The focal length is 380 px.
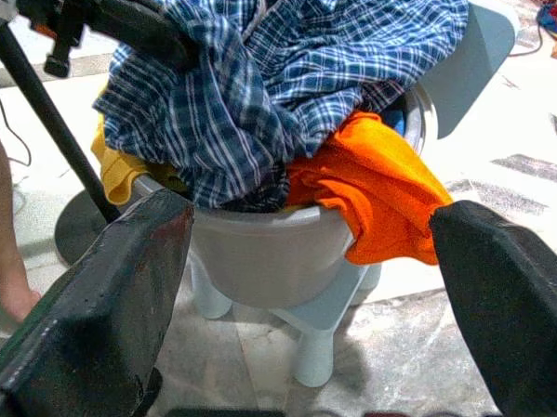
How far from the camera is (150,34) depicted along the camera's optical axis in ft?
0.858

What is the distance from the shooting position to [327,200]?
314 mm

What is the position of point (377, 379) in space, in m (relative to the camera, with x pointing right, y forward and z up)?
(0.203, 0.776, -0.349)

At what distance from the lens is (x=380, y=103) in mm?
377

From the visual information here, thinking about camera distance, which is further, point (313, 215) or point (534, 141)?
point (534, 141)

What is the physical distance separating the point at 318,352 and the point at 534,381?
64.1 centimetres

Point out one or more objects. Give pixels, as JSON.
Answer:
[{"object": "grey basin", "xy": [265, 252]}]

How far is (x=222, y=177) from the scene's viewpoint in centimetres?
29.6

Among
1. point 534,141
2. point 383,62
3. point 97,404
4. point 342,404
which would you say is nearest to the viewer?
point 97,404

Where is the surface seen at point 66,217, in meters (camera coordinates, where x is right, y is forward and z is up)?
(-0.537, 0.969, -0.024)

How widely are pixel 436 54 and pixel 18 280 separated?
34.60 inches

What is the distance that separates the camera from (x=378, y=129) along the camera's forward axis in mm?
322

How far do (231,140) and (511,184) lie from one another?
108.6cm

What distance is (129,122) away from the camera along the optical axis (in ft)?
1.094

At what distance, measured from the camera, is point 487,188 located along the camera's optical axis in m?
1.088

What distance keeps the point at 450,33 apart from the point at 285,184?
253 mm

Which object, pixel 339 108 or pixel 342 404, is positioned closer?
pixel 339 108

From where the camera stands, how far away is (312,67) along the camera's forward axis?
359mm
